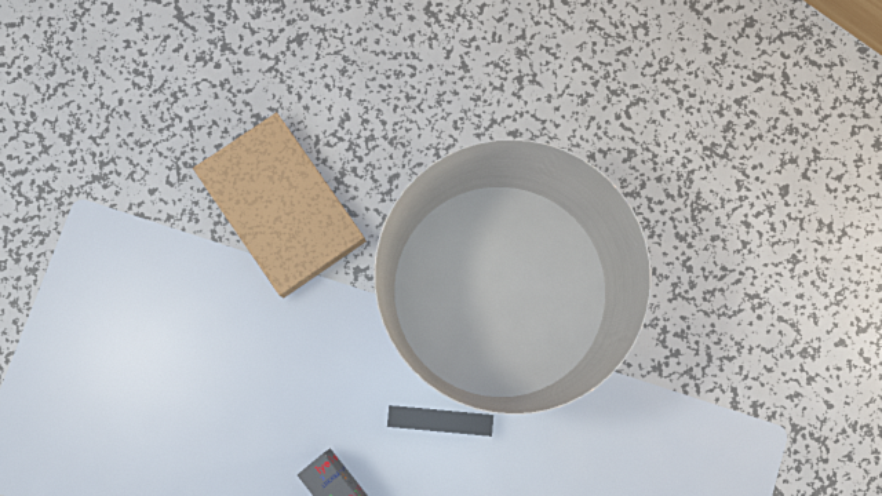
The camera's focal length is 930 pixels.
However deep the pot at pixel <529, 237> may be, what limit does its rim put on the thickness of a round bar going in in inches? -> 8 inches.
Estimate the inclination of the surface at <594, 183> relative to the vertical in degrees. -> 3 deg.
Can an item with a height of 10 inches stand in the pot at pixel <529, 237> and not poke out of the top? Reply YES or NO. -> NO.
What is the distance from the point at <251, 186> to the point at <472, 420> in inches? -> 11 inches.
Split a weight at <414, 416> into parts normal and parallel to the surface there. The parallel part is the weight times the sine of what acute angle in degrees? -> 1 deg.
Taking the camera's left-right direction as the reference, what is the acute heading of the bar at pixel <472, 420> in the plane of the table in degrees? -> 5 deg.
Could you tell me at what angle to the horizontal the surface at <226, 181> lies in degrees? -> 0 deg.
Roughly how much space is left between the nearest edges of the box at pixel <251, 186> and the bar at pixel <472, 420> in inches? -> 5 inches.
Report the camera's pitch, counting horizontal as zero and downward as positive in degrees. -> 82 deg.
